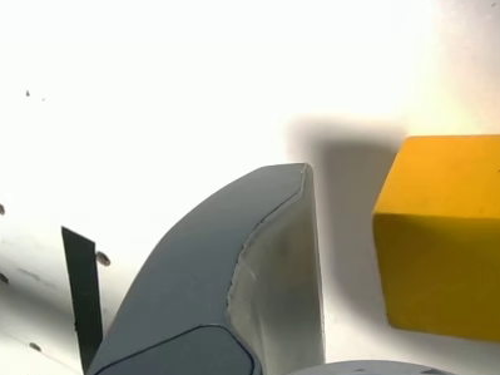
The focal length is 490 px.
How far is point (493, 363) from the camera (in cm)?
18.8
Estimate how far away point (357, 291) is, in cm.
19.3
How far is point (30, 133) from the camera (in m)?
0.21
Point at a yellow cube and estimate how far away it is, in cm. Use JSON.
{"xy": [469, 235], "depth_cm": 10.8}
